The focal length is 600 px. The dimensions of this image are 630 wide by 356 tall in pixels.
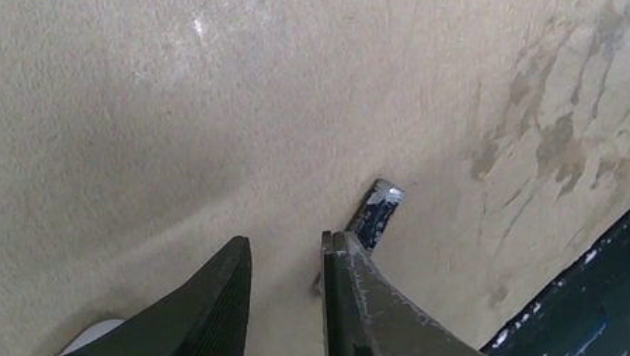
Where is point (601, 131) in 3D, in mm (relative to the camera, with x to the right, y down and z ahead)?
(132, -22, 273)

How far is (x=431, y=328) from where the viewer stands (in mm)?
90

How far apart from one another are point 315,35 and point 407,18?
0.034 meters

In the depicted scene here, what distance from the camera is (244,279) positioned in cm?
12.9

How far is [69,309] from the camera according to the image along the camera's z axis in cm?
15.3

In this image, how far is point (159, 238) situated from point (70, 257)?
0.022 metres

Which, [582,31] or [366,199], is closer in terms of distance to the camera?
[366,199]

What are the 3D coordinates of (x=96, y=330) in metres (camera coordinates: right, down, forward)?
(-0.057, 0.039, 0.160)

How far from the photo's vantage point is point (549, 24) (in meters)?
0.219

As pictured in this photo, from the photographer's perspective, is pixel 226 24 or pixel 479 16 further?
pixel 479 16

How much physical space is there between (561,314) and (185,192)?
240 mm

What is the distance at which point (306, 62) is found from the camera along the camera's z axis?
16.3 centimetres

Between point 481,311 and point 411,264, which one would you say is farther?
point 481,311

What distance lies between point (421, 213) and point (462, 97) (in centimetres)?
4.5

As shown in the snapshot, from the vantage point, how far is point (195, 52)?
14.3 cm

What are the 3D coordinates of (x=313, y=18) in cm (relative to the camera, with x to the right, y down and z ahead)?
(0.0, -4.3, 15.9)

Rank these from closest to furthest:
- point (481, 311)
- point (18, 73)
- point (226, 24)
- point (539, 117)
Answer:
point (18, 73), point (226, 24), point (539, 117), point (481, 311)

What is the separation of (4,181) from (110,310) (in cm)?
4.7

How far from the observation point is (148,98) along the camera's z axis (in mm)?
142

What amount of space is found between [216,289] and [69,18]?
0.214ft

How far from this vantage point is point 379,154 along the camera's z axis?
0.195 metres

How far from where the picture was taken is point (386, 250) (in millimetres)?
217

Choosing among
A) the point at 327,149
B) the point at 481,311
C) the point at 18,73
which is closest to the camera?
the point at 18,73
